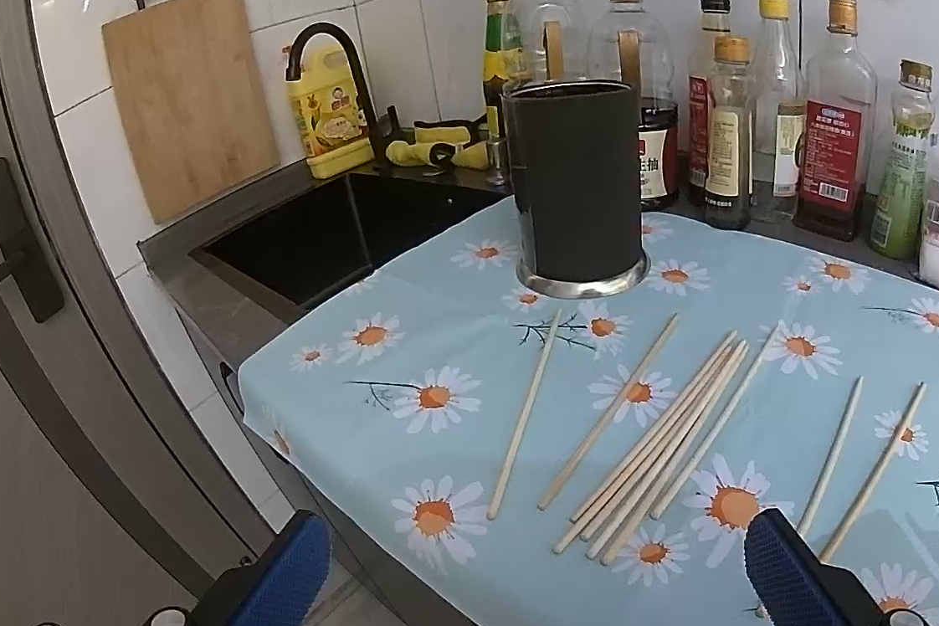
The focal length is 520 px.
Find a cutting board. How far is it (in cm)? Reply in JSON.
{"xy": [189, 101], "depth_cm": 60.4}
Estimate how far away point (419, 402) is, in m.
0.34
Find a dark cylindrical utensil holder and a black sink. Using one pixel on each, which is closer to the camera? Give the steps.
Dark cylindrical utensil holder: pixel (577, 184), depth ≈ 37.0 cm
Black sink: pixel (303, 234), depth ≈ 81.0 cm
Comparison: 37.0 < 81.0
Answer: dark cylindrical utensil holder
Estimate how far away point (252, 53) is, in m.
0.65
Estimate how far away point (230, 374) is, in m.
0.45
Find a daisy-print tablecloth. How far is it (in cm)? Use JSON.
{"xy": [913, 361], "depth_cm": 31.3}
